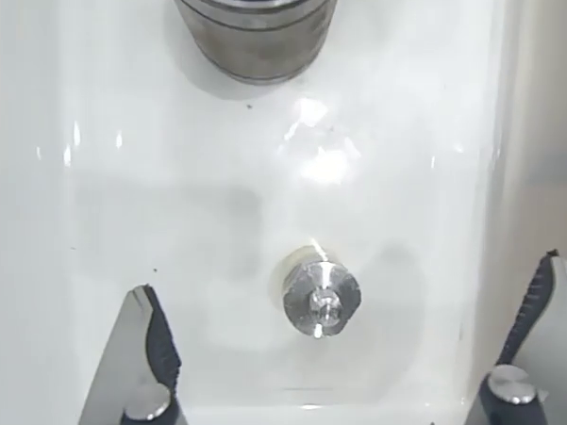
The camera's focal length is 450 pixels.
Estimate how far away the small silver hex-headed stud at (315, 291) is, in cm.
14.4
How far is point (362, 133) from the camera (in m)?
0.178
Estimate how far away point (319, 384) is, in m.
0.195
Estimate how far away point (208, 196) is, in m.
0.174
